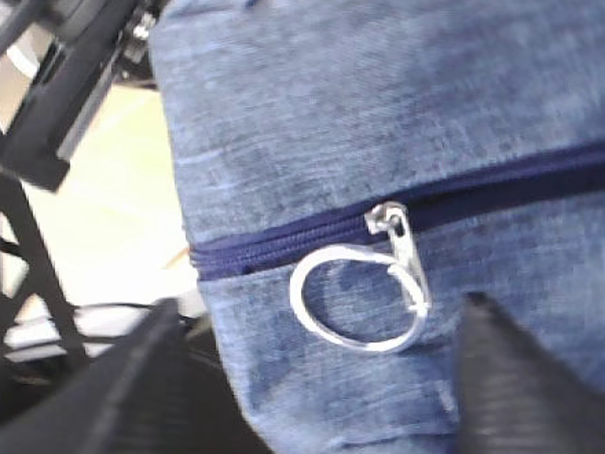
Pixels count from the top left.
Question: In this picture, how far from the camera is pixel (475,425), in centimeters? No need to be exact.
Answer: 11 centimeters.

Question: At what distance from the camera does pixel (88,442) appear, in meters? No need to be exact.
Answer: 0.08 meters.

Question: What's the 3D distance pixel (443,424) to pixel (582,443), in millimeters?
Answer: 66 millimeters.

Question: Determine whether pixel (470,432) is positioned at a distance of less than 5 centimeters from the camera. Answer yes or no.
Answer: No.

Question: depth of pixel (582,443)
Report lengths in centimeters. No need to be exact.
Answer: 7 centimeters.

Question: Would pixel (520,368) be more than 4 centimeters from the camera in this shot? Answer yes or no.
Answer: Yes.

